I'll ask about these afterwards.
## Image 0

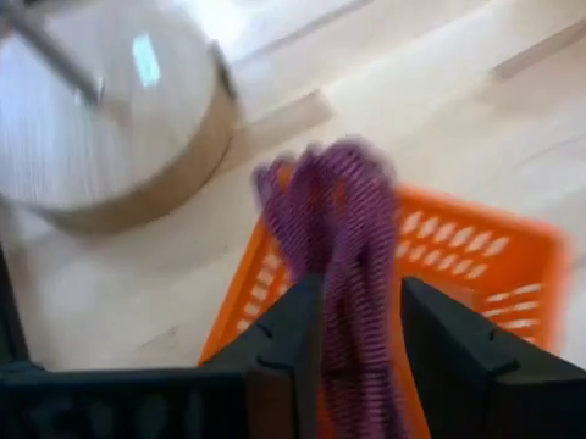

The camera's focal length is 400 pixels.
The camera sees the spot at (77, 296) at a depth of 22.0 cm.
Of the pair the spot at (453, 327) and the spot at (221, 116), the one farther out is the spot at (221, 116).
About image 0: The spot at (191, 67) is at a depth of 22.2 cm.
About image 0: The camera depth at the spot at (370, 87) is 24.8 cm.
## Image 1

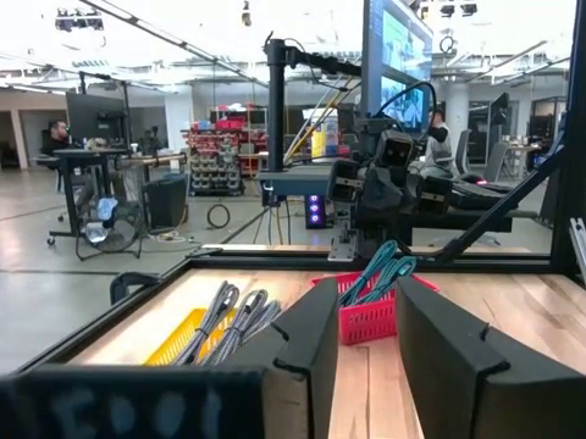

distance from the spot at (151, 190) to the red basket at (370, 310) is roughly 435.4 cm
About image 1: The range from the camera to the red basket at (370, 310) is 52.2 cm.
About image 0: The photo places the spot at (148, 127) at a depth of 21.4 cm.
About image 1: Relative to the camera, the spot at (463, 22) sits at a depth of 465.6 cm.
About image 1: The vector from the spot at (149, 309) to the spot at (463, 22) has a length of 527.9 cm.
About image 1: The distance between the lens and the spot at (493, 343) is 6.5 cm.
